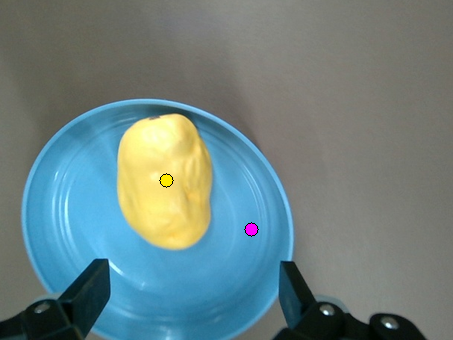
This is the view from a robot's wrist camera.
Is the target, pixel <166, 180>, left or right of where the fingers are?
left

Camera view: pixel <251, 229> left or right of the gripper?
right

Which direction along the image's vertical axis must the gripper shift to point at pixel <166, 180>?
up

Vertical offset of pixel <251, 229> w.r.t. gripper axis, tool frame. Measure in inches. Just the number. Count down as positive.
-0.1

